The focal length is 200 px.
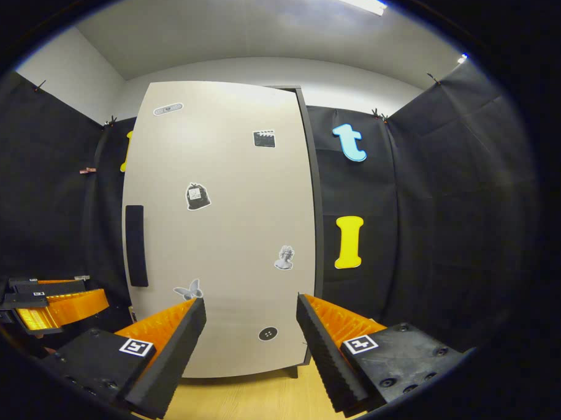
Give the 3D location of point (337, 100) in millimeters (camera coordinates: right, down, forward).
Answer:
(464, -918, 1222)

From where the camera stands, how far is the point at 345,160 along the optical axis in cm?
104.8

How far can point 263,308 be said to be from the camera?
345mm

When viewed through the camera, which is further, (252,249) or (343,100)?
(343,100)

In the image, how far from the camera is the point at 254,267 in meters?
0.352

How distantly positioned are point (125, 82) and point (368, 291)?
2.899 metres

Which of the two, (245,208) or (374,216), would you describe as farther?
(374,216)

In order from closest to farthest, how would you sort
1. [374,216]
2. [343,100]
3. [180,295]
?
1. [180,295]
2. [374,216]
3. [343,100]

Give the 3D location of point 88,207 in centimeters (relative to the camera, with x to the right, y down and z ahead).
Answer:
(-106.3, -2.0, 71.3)

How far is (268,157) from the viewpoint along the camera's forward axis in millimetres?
389

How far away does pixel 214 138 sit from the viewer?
1.182 feet

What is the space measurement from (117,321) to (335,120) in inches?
73.22

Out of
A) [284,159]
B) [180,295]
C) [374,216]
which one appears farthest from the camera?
[374,216]

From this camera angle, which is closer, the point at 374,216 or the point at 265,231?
the point at 265,231

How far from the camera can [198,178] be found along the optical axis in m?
0.342

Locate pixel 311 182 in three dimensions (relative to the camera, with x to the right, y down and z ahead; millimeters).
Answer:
(66, -66, 406)

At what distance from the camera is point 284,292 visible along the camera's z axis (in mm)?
361

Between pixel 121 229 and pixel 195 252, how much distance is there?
0.781 m

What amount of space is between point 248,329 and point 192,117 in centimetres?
52.1

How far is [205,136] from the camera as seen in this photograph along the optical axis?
35.5cm

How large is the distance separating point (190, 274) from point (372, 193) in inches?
40.89

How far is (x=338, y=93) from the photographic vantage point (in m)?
1.266

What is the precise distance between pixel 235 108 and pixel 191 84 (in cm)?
14.9
